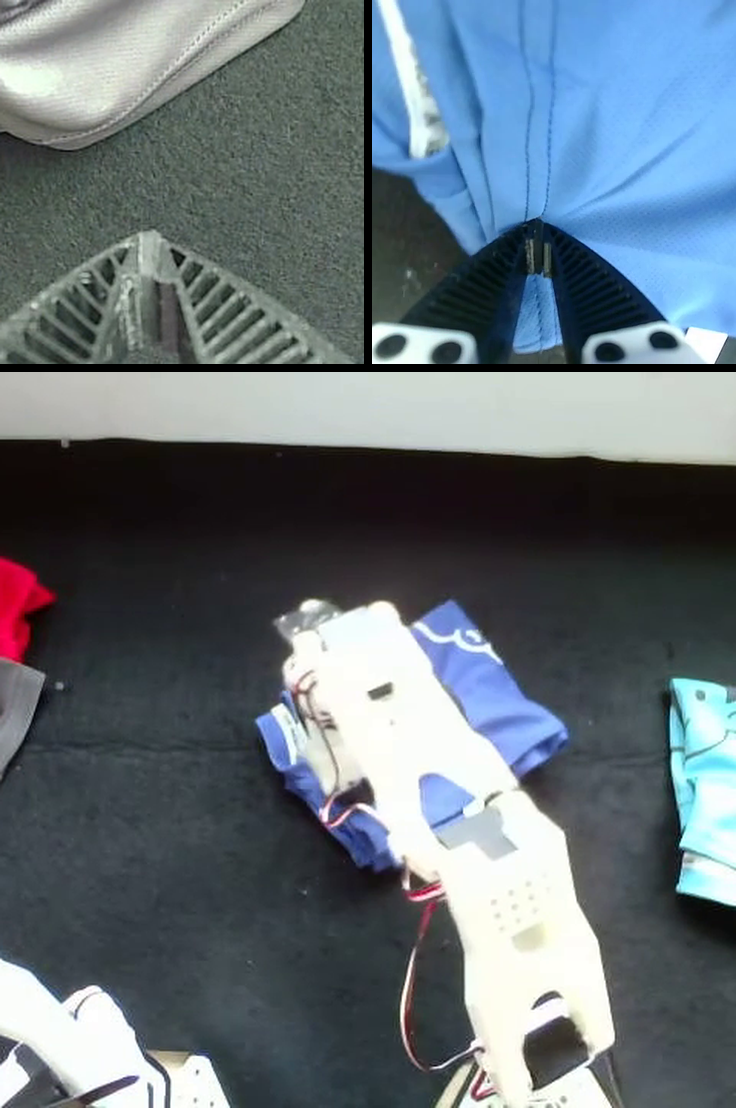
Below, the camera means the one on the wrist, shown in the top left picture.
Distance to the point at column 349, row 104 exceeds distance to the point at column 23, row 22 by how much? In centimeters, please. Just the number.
4.3
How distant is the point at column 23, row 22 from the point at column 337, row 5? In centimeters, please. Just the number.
10.5
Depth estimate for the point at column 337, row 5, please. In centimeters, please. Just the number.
23.7
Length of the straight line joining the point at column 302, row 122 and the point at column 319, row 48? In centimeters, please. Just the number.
2.7
